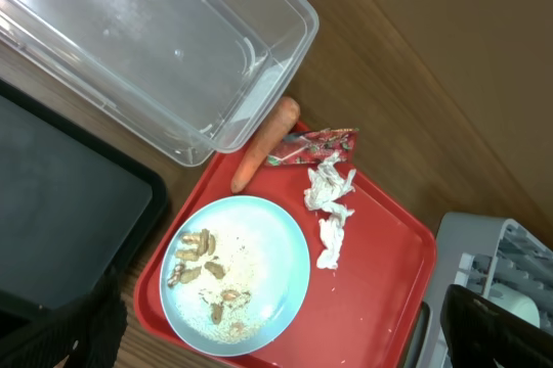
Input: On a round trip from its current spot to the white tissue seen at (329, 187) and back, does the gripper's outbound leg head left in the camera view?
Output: No
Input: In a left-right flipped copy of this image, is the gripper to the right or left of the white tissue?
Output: Right
